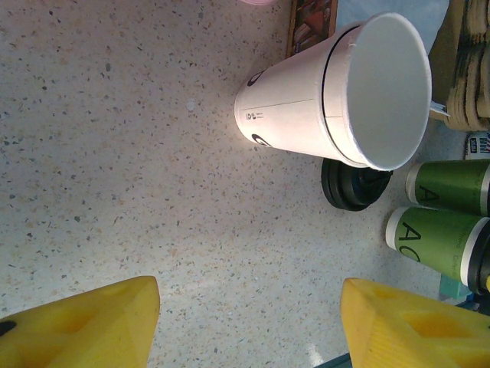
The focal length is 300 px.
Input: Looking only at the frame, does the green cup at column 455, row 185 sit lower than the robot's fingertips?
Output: No.
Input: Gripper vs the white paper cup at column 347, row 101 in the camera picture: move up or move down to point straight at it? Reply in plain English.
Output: That's a move up.
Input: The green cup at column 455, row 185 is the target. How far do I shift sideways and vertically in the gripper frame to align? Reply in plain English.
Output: Shift 26 centimetres right and 10 centimetres down.
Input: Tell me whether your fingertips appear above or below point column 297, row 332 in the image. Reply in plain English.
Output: The fingertips appear above point column 297, row 332 in the image.
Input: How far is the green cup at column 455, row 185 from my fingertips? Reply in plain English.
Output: Around 39 centimetres, I'd say.
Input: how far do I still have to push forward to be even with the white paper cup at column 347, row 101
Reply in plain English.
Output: 9 centimetres forward.
